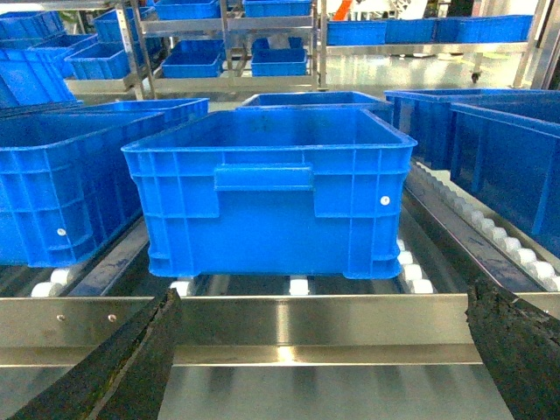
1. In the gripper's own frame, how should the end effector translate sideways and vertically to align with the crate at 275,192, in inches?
Left by 0.9 in, down by 3.9 in.
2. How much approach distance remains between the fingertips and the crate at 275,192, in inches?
10.5 in.
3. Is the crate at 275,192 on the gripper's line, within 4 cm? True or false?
False.
